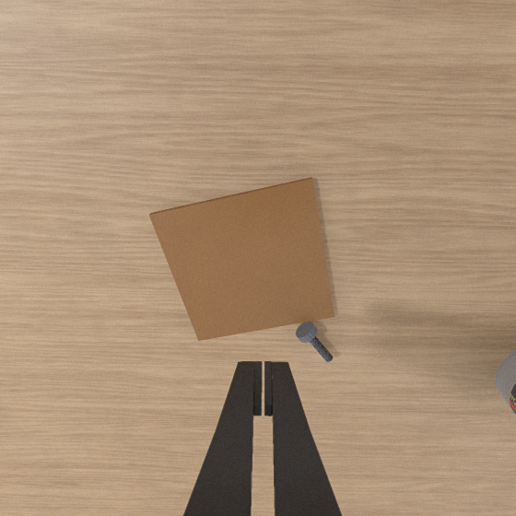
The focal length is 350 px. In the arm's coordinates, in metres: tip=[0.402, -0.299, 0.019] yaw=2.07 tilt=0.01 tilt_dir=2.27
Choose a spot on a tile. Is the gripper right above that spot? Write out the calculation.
Tile: at (248, 259)
Spot straight below the gripper: (262, 264)
Offset right in the picture ≈ -0.008 m
Offset up in the picture ≈ 0.003 m
Picture right, in the arm's axes = (cos(yaw), sin(yaw)) = (cos(2.07), sin(2.07)) = (-0.479, 0.878)
Picture up, in the arm's axes = (-sin(yaw), cos(yaw)) = (-0.878, -0.479)
Move = offset right × picture right + offset up × picture up = -0.008 × (-0.479, 0.878) + 0.003 × (-0.878, -0.479) = (0.001, -0.008) m
Target = tip + move = (0.402, -0.299) + (0.001, -0.008) = (0.403, -0.307) m
Length of the move = √(0.001² + (-0.008)²) = 0.008 m
Lined up (within 0.02 m)? 0.008 < 0.02, so yes
